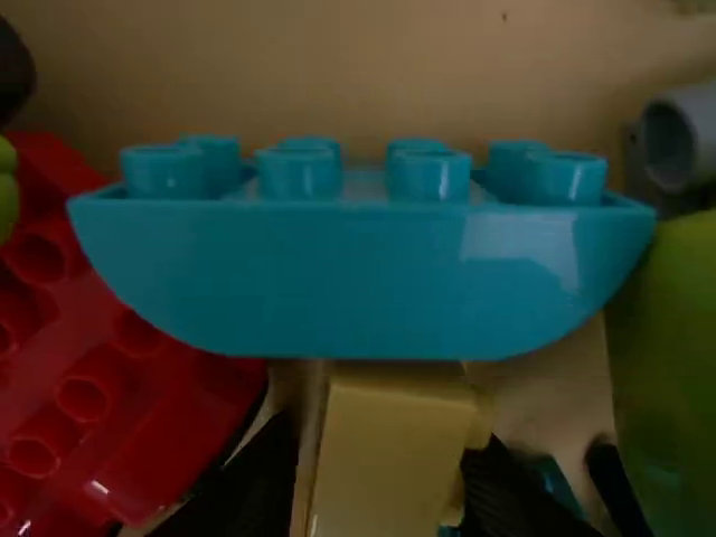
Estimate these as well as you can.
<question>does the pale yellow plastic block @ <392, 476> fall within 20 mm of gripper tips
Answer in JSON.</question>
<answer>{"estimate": false}</answer>
